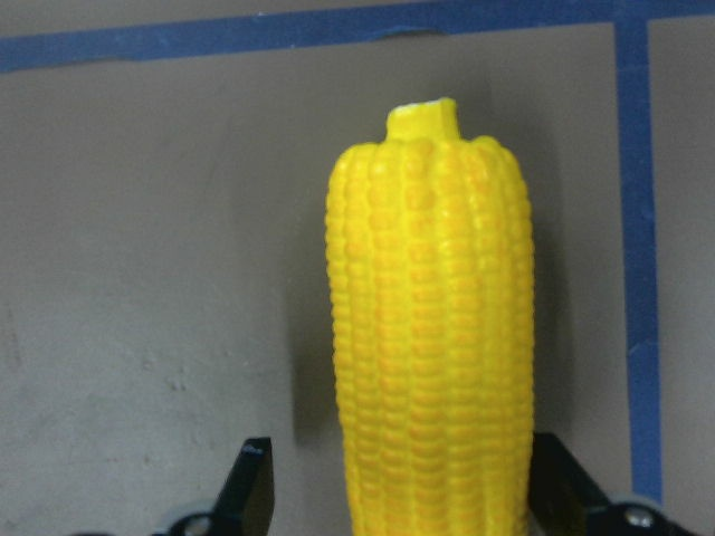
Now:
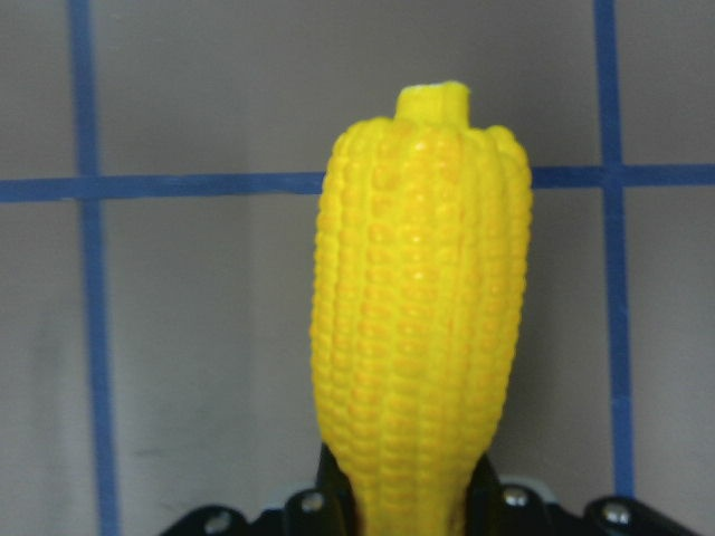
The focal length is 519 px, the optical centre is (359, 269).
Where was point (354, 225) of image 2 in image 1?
moved
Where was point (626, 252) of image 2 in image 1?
[650, 123]
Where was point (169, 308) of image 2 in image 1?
out of view
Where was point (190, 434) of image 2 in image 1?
[18, 427]
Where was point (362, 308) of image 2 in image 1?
moved
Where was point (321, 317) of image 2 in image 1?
moved
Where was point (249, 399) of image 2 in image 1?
[96, 373]
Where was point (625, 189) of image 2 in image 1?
[647, 21]
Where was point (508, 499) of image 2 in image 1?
on the gripper
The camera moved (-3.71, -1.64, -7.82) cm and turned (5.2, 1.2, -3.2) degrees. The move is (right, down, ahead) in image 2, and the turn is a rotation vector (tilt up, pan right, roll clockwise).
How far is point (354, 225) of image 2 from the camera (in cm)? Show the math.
Same point in image 1: it moved, so can't triangulate
Estimated depth ≈ 12.3 cm
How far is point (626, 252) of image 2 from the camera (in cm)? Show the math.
Same point in image 1: (650, 123)
Lens distortion: small
With the camera's turn undone = (650, 123) rotated by (-5.2, -1.2, 3.2) degrees = (637, 190)
Shift in y = 190 − 252 = -62 px
Pixels from centre = 190 − 269 = -79 px
Depth = (focal length × move down − pixels from centre × move ahead) / shift = (519 × (-1.64) − (-79) × (-7.82)) / (-62) = (-851.16 − 617.78) / (-62) = -1468.94 / (-62) = 23.7 cm
